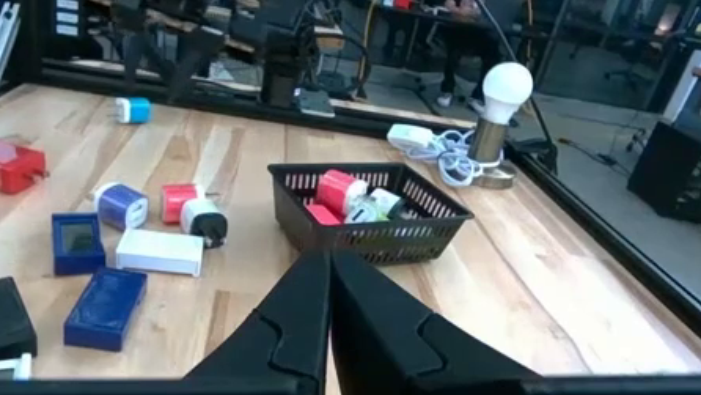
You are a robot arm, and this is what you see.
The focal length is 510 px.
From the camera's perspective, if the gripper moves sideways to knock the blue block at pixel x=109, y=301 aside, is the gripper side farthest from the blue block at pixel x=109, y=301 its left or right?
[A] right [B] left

A

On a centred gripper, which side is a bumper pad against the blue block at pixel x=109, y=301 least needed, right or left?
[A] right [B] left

A

